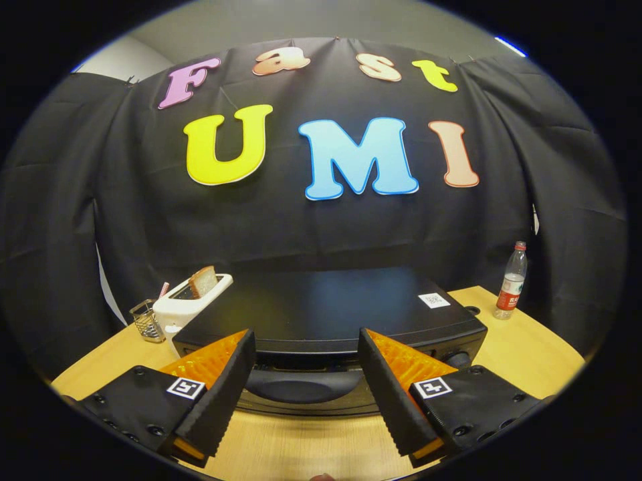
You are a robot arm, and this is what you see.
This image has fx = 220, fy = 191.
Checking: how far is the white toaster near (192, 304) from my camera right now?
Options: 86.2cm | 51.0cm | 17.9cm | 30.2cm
30.2cm
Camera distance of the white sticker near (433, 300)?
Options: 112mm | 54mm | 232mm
232mm
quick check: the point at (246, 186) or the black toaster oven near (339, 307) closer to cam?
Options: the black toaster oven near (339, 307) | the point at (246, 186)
the black toaster oven near (339, 307)
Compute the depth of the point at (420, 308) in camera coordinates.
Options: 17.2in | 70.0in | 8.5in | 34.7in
8.5in
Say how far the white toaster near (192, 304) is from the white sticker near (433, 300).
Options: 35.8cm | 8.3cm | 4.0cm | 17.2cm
35.8cm
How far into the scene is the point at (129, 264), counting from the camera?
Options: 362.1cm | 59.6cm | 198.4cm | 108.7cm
59.6cm
